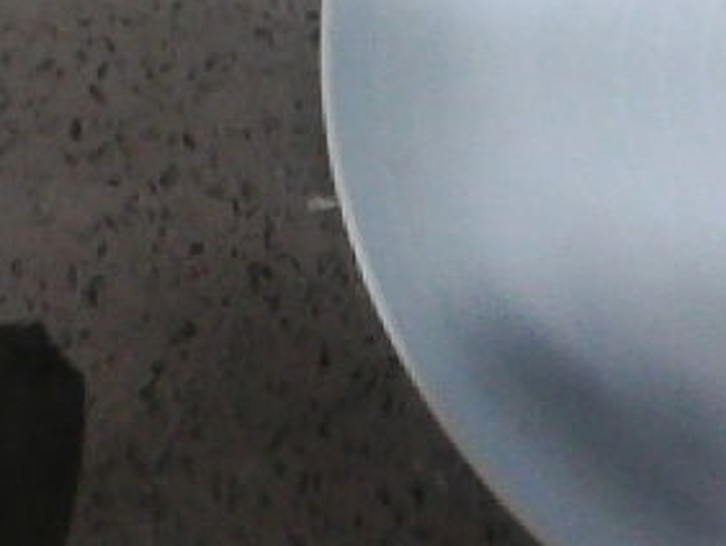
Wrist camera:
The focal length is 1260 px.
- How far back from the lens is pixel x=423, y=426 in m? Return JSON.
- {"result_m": 0.197}
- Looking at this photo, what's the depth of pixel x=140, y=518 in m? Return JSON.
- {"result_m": 0.194}
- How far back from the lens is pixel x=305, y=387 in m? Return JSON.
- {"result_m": 0.198}
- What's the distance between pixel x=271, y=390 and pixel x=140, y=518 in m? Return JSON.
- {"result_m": 0.026}
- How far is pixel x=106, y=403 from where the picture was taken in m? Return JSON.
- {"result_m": 0.196}
